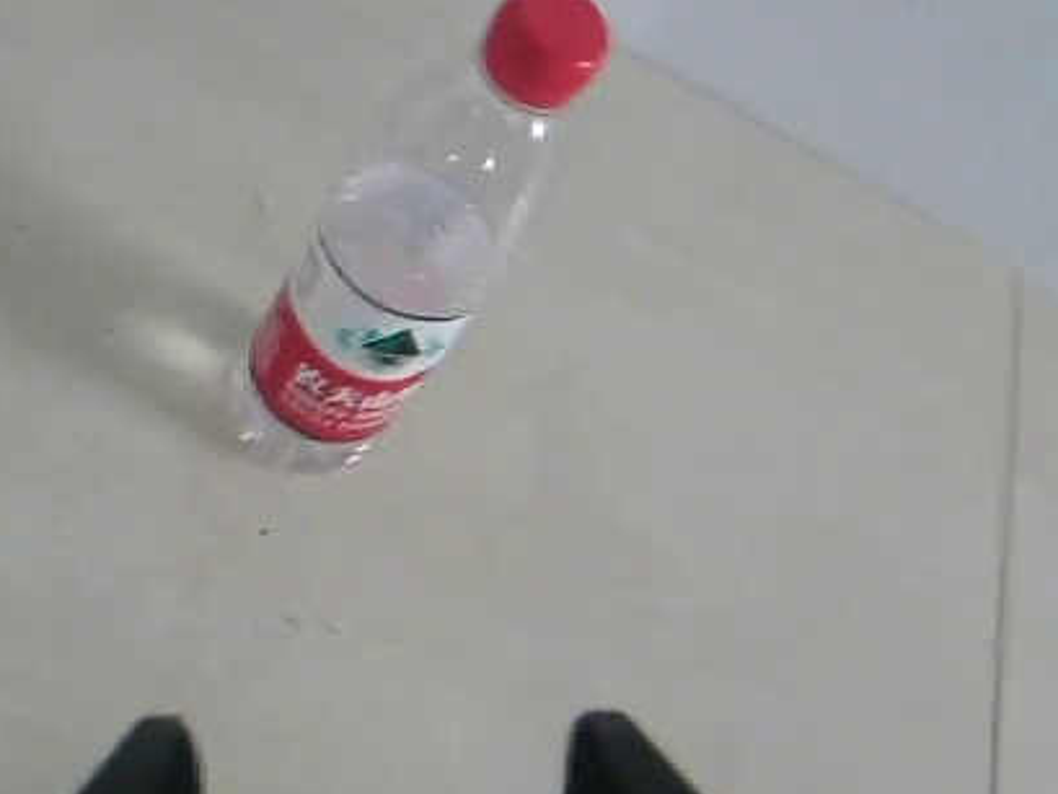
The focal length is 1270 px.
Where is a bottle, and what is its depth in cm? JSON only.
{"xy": [417, 231], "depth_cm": 39.9}
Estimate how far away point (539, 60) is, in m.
0.34
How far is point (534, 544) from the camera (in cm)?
54.8
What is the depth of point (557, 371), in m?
0.60
